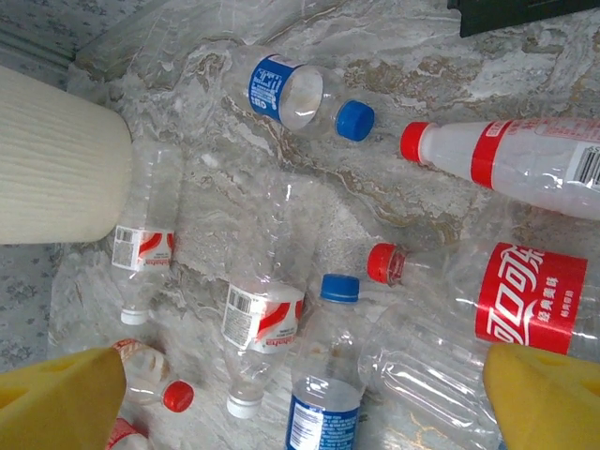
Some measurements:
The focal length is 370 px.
<question>Can you see whether the red cap near <178, 397> or the plastic bottle near <307, 98> is farther from the camera?</question>
<answer>the red cap</answer>
<question>From this vantage point, how far off is the blue-labelled bottle near <328, 389>?</question>
<answer>11.2 inches</answer>
<question>need width of the plastic bottle near <307, 98></question>
<answer>2.2 inches</answer>
<question>Measure the width of the red cap near <178, 397> from the image.</question>
<answer>1.2 inches</answer>
